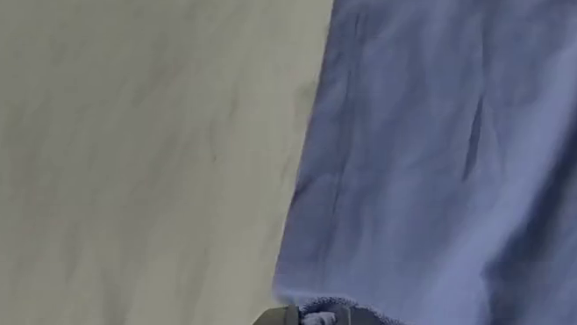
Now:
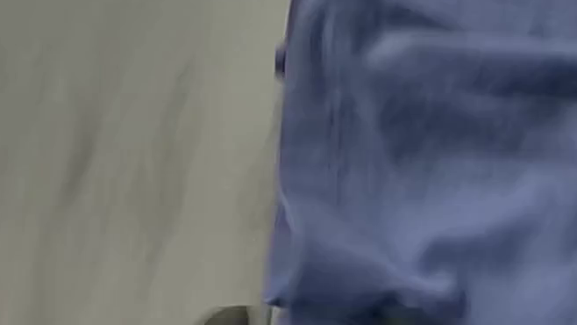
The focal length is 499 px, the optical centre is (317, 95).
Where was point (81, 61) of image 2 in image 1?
[104, 236]
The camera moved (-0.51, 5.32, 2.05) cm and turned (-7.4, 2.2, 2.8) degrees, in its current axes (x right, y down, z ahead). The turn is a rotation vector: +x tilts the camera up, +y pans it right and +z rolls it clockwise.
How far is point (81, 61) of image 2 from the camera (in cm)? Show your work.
In image 1: (104, 236)
Lens distortion: too large to triangulate
Estimated depth ≈ 18.1 cm
